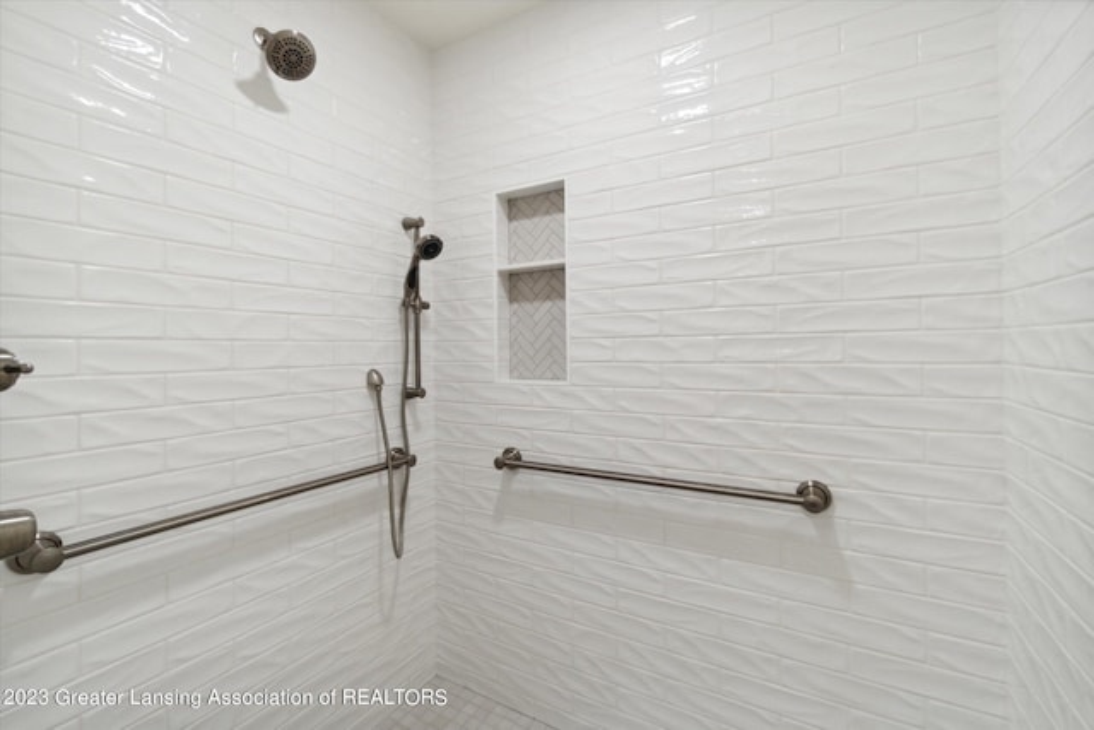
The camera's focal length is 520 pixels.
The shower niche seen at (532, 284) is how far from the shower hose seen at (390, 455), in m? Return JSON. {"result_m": 0.671}
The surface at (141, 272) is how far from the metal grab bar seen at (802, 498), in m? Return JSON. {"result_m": 1.514}
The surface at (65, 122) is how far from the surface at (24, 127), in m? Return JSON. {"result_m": 0.062}
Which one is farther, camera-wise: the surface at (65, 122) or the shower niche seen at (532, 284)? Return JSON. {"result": "shower niche seen at (532, 284)"}
